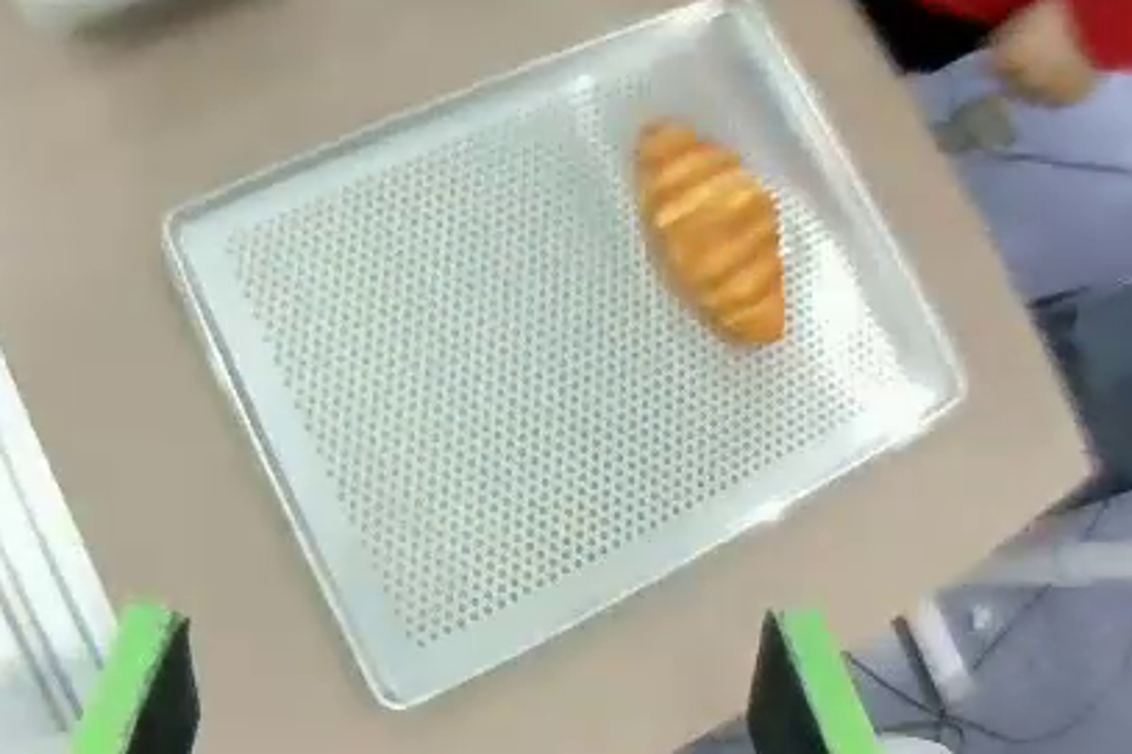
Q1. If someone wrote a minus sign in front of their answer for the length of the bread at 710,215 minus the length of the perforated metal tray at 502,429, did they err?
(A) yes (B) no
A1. B

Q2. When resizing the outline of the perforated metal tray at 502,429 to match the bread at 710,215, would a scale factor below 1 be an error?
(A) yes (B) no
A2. B

